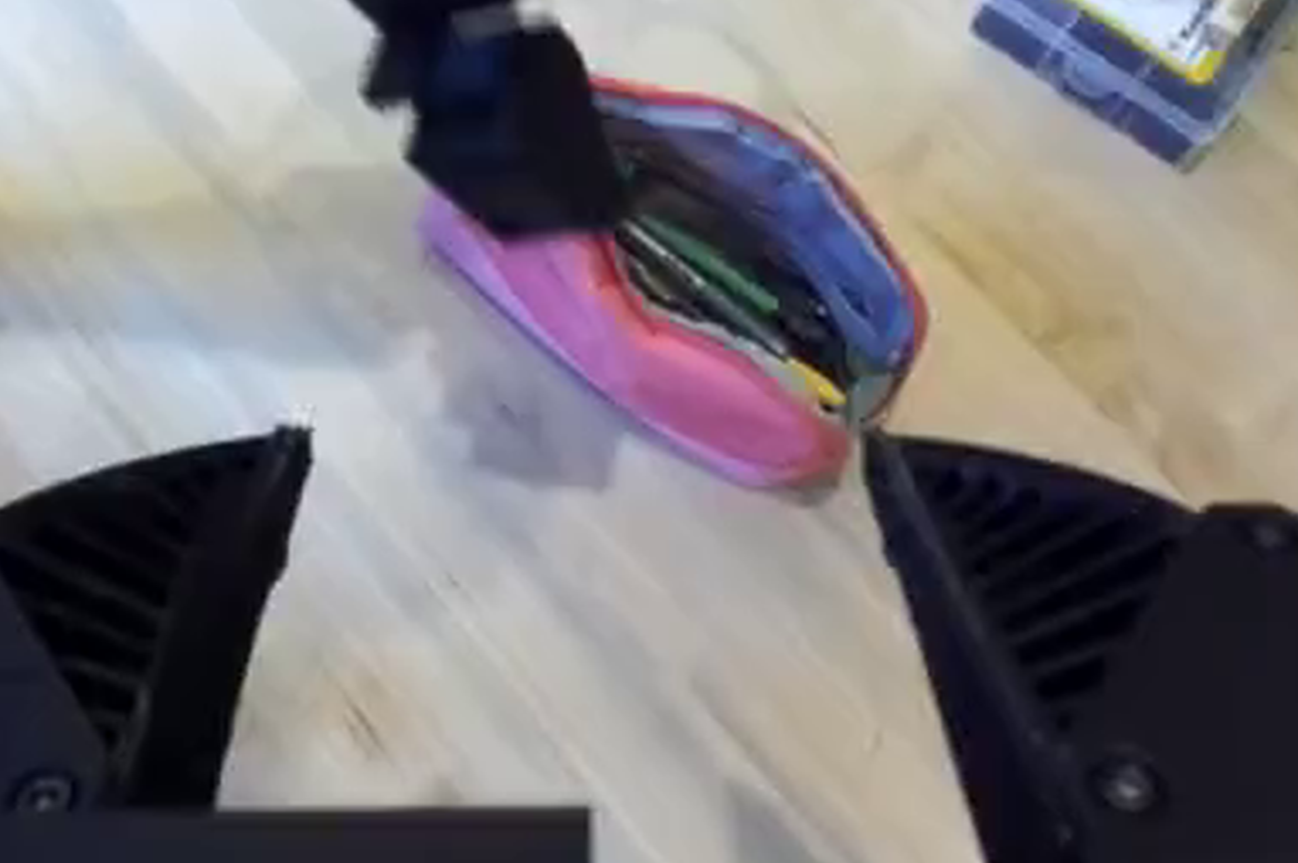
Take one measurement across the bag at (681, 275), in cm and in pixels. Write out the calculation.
True size ≈ 13.0 cm
Opposite edges: (593, 386), (793, 136)
Size in pixels = √((793 - 593)² + (386 - 136)²) = 320 px
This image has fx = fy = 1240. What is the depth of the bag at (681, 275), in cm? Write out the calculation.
Depth = focal length · true size / size in pixels = 1240 · 13.0 / 320 = 50.4 cm
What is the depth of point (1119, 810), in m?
0.104
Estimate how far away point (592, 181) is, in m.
0.343
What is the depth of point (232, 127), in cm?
58.7
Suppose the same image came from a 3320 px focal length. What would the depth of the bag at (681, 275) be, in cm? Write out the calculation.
Depth = focal length · true size / size in pixels = 3320 · 13.0 / 320 = 134.9 cm
